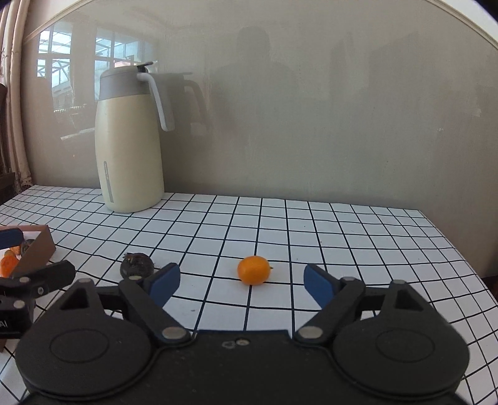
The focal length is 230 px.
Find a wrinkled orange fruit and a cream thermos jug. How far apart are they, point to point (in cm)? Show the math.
Wrinkled orange fruit: pixel (253, 270), depth ≈ 24.5 cm
Cream thermos jug: pixel (132, 93), depth ≈ 32.5 cm
Gap across the image ≈ 33.0 cm
Depth gap = 32.5 - 24.5 = 8.0 cm
Distance = √(gap across the image² + depth gap²) = √(33.0² + 8.0²) = 34.0 cm
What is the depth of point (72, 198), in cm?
45.6
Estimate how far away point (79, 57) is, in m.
0.392
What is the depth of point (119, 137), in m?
0.342
